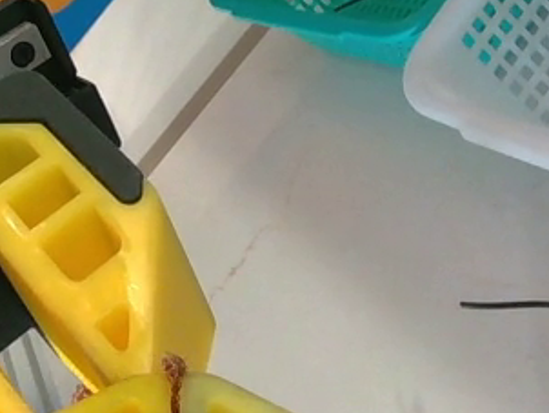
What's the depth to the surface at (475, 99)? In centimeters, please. approx. 40.4cm
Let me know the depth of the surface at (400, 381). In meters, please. approx. 0.427m
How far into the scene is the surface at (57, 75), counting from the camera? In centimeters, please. approx. 16.6cm
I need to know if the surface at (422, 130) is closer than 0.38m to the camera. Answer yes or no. no
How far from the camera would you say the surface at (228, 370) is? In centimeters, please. approx. 51.6cm
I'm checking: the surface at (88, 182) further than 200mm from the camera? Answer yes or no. no
